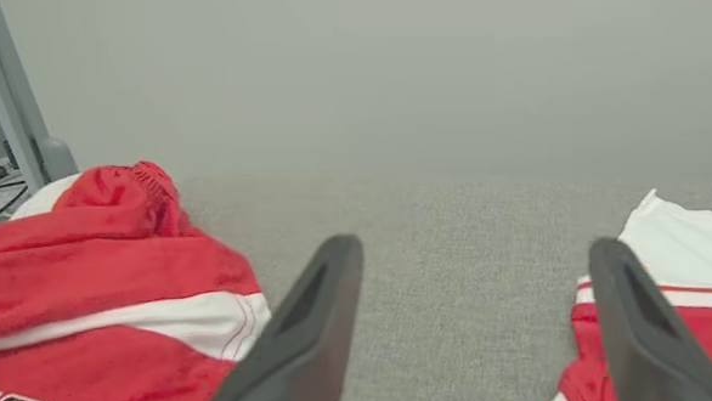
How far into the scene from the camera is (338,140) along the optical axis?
789 millimetres

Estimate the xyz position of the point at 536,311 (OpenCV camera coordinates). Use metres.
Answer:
(0.088, 0.055, 0.280)

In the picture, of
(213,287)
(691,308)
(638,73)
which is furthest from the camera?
(638,73)

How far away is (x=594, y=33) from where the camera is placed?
61.5 cm

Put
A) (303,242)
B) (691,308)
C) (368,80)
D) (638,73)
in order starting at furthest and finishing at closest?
(368,80) > (638,73) > (303,242) > (691,308)

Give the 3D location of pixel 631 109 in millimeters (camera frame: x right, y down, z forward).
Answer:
(316, -106, 642)

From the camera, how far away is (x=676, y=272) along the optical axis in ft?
0.908

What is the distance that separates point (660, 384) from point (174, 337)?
0.235 meters

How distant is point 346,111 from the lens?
0.763m

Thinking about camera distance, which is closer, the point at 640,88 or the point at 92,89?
the point at 640,88

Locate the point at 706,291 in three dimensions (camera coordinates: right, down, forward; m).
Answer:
(0.167, 0.044, 0.255)

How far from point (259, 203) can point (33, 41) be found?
571 mm

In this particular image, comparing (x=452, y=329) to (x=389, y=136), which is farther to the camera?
(x=389, y=136)

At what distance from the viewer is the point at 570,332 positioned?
0.263 metres

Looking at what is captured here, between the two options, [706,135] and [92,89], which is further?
[92,89]

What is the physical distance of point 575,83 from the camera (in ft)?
2.130

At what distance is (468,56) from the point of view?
0.676 m

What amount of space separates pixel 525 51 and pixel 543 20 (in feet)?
0.133

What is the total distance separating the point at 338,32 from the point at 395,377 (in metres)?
0.529

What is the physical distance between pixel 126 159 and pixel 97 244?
25.09 inches

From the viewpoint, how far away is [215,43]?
771mm

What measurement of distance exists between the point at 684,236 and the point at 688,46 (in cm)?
37.9

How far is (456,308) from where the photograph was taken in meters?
0.294
